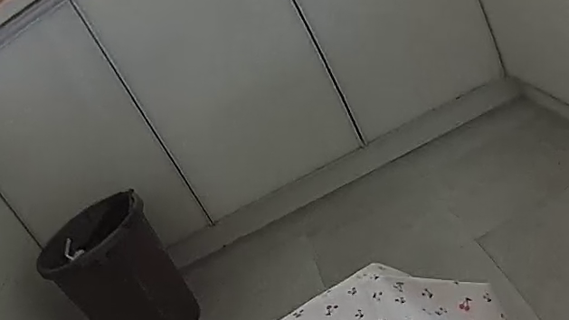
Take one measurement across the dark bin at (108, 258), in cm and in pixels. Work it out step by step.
Actual span ≈ 21.6 cm
Edge pixels: (77, 306), (168, 256)
Span in the image = sqrt((168 - 77)^2 + (306 - 256)^2) = 104 px
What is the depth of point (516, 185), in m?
1.012
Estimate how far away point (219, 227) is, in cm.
135.9
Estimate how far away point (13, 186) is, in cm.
126.2
